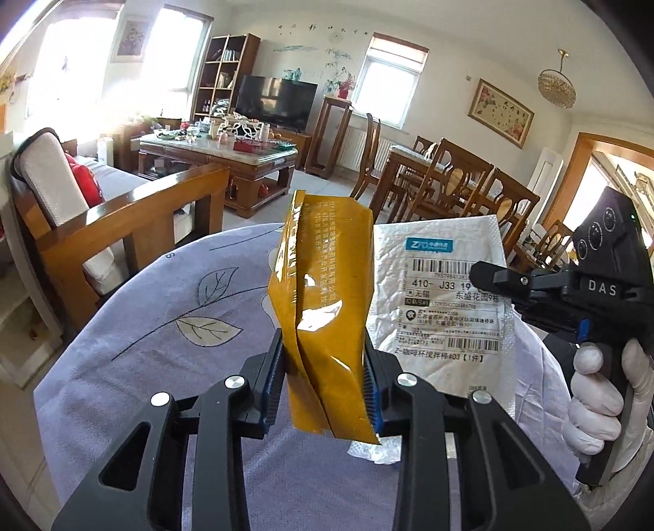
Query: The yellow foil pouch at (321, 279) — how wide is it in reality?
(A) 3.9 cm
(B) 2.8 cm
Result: A
